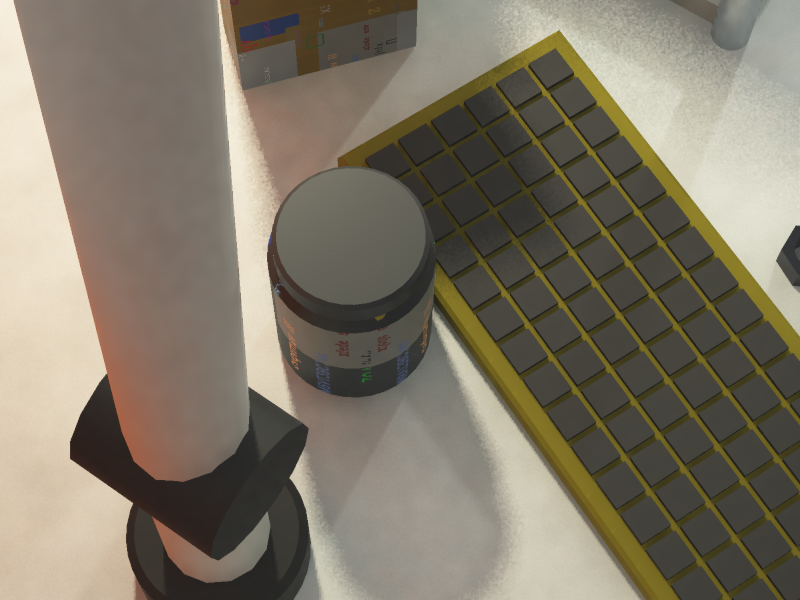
Operator: How far back from the lens is the jar seen at (352, 280)? (Unit: cm) Digits only.
Robot: 77.7
Operator: How far away does point (377, 40) sit from the point where this was shot? (Unit: cm) Digits only.
Robot: 92.4
Operator: Can you measure point (367, 150) to the jar seen at (352, 280)? (Unit: cm) Digits only.
Robot: 14.2
Operator: Report the depth value at point (711, 323). (Unit: cm) Digits only.
Robot: 86.8
Operator: Which is further off, point (187, 46) or point (651, 52)?
Robot: point (651, 52)
Operator: How far into the scene is point (725, 340), counting from the camera? (Unit: cm) Digits only.
Robot: 86.6
Operator: Range to point (597, 457)? (Unit: cm) Digits only.
Robot: 84.3
Operator: Checking: how far is point (187, 46) from point (597, 457)? (Unit: cm) Digits only.
Robot: 45.7
